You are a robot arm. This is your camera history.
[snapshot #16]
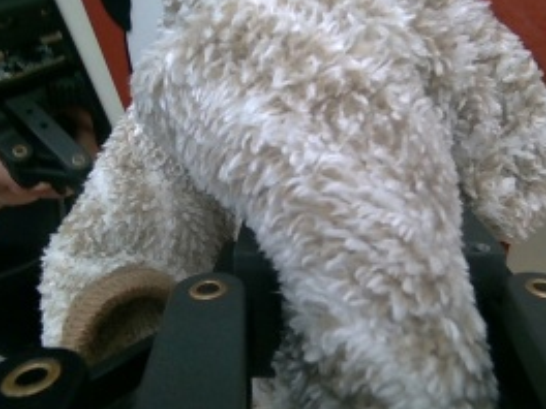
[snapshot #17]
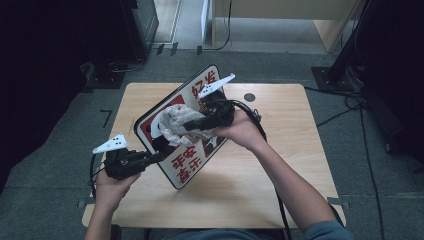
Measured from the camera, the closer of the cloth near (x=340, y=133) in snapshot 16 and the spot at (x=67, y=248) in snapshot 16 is the cloth near (x=340, y=133) in snapshot 16.
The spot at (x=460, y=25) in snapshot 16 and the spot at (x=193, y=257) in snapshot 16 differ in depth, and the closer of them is the spot at (x=460, y=25) in snapshot 16.
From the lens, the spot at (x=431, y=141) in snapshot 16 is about 7.7 cm away.
